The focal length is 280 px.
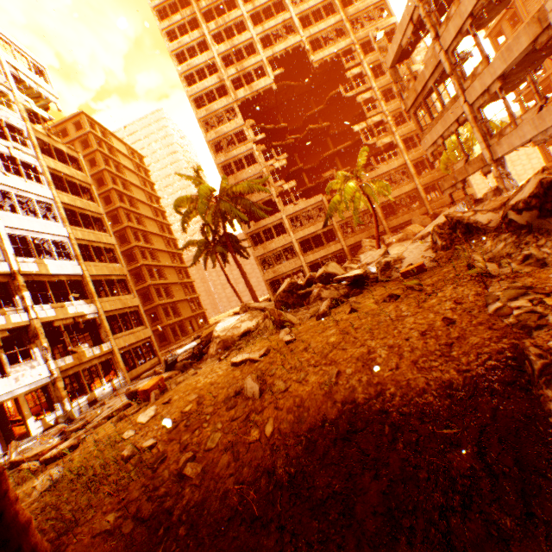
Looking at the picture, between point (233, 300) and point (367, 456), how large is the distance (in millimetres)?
76637

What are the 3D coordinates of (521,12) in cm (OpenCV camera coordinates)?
(2735, -2937, 3077)

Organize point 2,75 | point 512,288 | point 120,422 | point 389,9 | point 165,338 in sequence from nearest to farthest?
point 512,288 < point 120,422 < point 2,75 < point 389,9 < point 165,338

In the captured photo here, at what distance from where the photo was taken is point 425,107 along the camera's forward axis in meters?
17.2

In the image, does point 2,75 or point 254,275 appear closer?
point 2,75

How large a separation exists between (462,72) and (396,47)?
5.92 m

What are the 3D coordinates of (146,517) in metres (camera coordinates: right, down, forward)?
(-1.86, 3.45, 3.95)

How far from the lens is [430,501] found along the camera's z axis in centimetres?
284

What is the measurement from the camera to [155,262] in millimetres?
42562

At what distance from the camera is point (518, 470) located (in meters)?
2.72

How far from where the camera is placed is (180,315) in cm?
4397

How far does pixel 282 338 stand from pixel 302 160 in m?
41.4

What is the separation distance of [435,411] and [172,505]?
3873 mm

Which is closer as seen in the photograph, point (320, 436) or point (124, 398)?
point (320, 436)

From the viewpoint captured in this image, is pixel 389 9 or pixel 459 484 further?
pixel 389 9

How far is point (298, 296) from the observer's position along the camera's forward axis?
10648 mm

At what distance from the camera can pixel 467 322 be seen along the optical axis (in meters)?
4.16

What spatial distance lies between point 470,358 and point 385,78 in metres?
37.3

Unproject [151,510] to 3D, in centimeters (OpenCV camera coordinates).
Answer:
(-181, 339, 400)

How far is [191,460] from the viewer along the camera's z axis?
14.7ft

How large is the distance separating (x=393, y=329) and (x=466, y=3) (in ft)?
51.3

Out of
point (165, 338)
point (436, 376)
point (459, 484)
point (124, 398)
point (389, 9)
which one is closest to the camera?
point (459, 484)

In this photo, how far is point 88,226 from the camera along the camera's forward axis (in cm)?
2311
